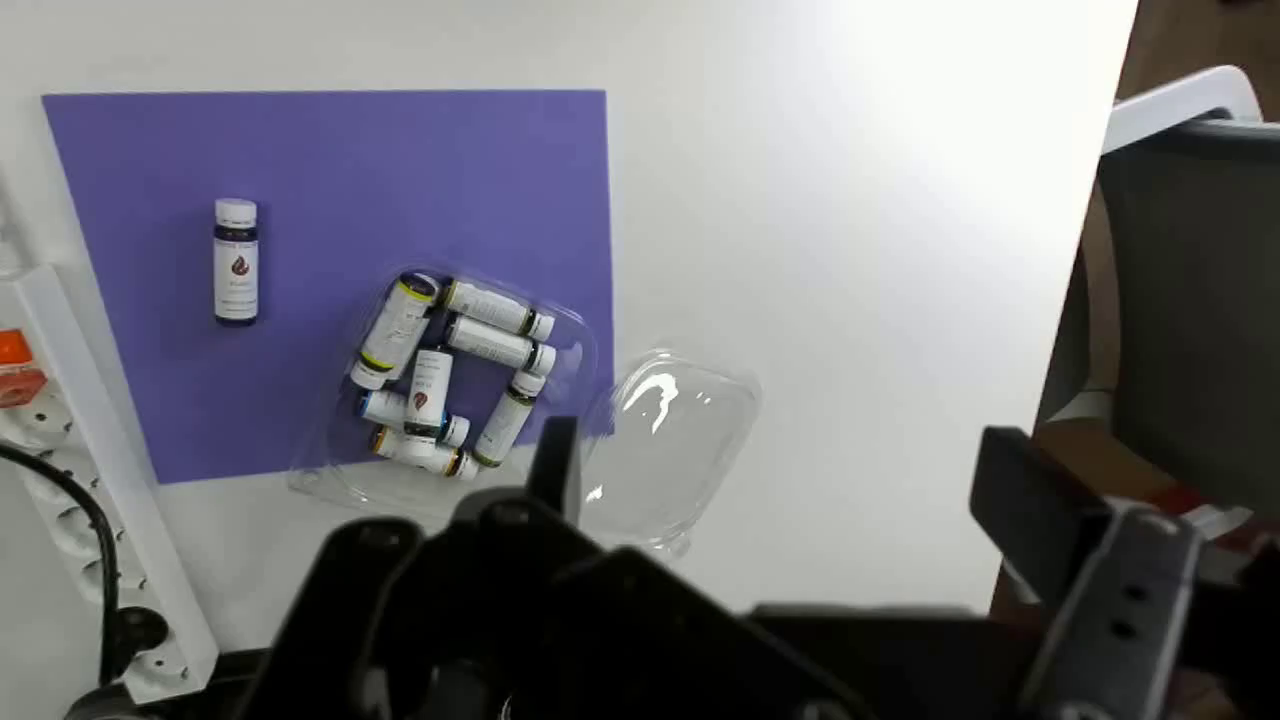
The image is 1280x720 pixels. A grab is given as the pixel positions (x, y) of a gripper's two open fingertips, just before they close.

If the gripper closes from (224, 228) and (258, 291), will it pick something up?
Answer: No

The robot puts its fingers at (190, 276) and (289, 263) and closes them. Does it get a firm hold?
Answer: Yes

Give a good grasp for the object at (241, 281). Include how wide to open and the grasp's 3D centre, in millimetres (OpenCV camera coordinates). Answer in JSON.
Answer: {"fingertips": [[202, 256], [279, 263]], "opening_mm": 44, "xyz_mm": [-257, -66, 468]}

